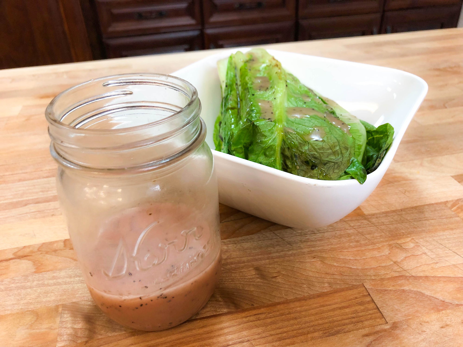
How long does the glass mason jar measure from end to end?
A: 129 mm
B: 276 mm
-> A
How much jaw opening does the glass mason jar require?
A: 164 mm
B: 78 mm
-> B
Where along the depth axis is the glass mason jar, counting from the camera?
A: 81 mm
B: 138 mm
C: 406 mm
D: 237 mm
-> D
